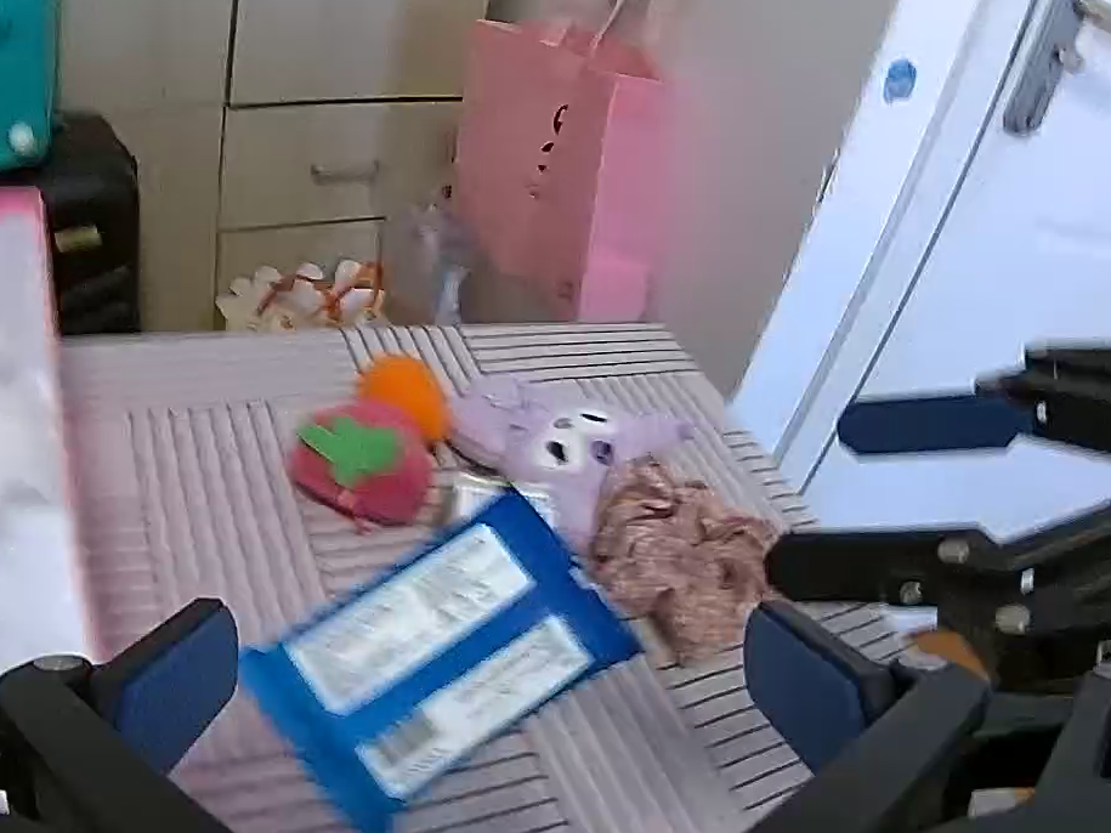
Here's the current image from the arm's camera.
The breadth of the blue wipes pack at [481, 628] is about 7.1 cm.
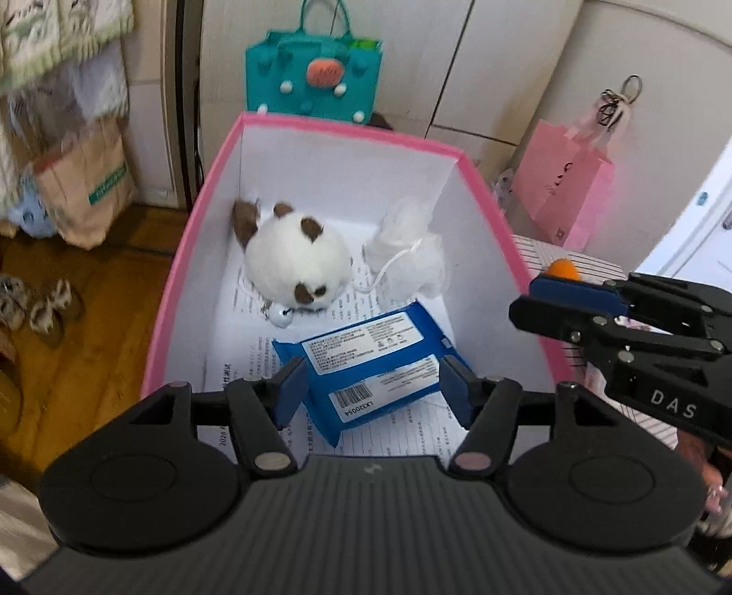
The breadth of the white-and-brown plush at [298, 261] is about 8.1 cm.
